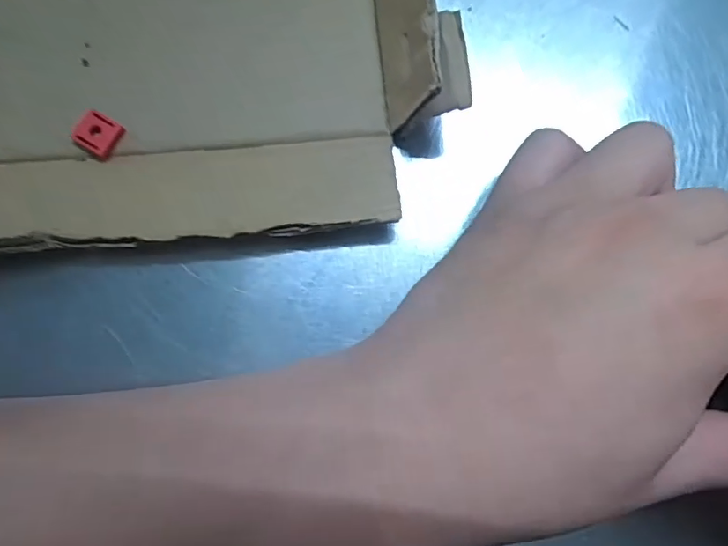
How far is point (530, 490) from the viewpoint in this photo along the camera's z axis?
11.1 cm

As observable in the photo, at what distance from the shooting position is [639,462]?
11.4 centimetres

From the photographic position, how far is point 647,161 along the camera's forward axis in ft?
0.484

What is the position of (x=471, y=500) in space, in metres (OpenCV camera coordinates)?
(0.024, 0.050, 0.109)

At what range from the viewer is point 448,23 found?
16.1 cm

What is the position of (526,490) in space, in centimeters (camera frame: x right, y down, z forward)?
(3.7, 4.9, 11.1)

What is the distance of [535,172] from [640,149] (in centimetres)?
3.1

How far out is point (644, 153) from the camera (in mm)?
147

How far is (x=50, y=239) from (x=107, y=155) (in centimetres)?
3.5

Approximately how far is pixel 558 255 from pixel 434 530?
0.229 ft

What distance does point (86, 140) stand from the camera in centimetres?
17.0

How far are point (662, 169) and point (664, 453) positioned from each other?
83 millimetres

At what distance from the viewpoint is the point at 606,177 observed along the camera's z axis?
14.2 centimetres

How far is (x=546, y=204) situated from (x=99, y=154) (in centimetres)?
14.8

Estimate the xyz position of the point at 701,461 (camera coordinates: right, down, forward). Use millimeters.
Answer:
(87, 49, 127)

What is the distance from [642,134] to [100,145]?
176 millimetres

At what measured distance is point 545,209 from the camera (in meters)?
0.139

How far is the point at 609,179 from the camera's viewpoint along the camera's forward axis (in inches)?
5.56
